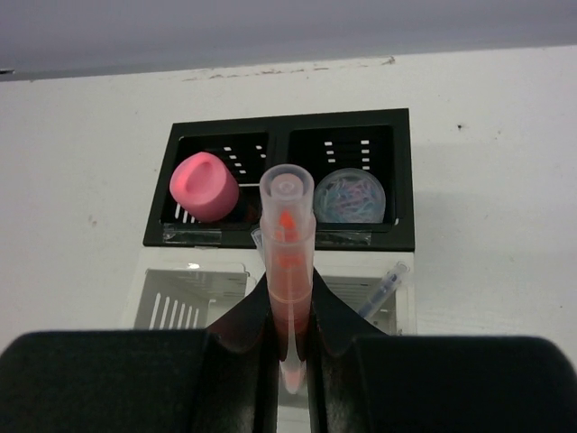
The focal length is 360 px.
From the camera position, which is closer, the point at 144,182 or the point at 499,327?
the point at 499,327

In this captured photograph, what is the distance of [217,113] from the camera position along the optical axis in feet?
1.514

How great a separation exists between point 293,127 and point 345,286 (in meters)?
0.122

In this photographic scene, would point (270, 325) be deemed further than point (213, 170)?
No

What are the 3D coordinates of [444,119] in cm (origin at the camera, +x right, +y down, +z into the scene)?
(16.4, -11.4, 39.1)

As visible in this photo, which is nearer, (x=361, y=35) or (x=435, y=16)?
(x=435, y=16)

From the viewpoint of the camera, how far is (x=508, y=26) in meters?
0.426

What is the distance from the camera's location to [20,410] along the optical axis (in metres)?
0.030

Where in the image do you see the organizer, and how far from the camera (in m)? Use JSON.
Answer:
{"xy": [406, 180], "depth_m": 0.231}

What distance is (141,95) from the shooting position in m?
0.504

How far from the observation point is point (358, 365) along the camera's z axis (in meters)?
0.040

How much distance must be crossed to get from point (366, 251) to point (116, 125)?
1.399 feet

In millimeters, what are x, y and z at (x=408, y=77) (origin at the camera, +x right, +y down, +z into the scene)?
(136, -174, 423)

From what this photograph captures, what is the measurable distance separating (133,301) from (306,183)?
200mm

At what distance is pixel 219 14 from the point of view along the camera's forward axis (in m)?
0.463

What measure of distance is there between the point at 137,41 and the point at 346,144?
423 millimetres

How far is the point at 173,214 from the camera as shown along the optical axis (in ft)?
0.880

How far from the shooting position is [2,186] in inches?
19.25

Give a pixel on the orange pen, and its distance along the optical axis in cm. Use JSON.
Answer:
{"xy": [287, 271], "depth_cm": 9.1}
